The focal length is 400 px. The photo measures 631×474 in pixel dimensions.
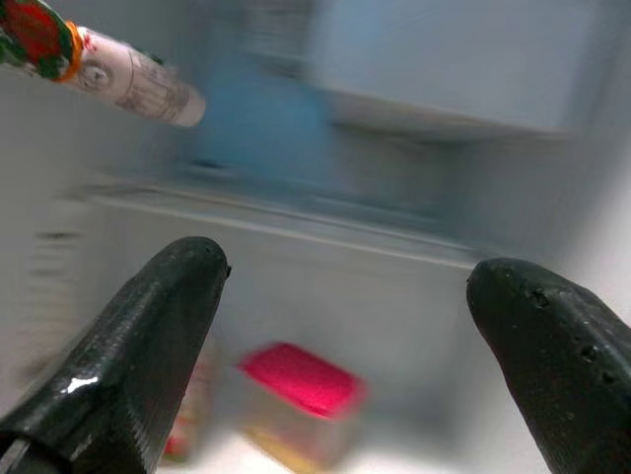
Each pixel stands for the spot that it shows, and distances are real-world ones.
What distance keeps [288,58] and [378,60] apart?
19.2 cm

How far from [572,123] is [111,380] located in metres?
0.305

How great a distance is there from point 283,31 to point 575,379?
0.435 meters

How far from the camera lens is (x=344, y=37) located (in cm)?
26.6

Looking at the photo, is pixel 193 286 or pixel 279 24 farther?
pixel 279 24

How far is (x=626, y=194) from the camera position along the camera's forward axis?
0.213 metres

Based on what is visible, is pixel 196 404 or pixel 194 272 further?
pixel 196 404

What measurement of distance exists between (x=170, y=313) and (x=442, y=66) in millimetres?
255

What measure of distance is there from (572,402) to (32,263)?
0.310 metres

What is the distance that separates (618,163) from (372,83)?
15.4cm

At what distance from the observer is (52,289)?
29.1cm

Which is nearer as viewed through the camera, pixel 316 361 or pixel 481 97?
pixel 481 97

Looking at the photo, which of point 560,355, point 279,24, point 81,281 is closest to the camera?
point 560,355

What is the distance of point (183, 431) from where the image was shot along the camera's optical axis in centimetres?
29.8

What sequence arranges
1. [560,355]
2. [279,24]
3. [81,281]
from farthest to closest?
[279,24], [81,281], [560,355]

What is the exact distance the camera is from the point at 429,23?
258 millimetres

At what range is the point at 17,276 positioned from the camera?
0.259 meters

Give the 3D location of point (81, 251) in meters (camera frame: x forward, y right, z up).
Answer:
(0.316, -0.186, -0.015)

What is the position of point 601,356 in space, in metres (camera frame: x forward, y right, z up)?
(0.061, 0.044, -0.019)

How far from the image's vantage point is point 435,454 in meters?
0.348

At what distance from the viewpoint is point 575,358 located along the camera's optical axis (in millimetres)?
65

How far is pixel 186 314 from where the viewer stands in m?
0.078

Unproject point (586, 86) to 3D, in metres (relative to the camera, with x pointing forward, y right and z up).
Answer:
(0.256, 0.177, 0.095)
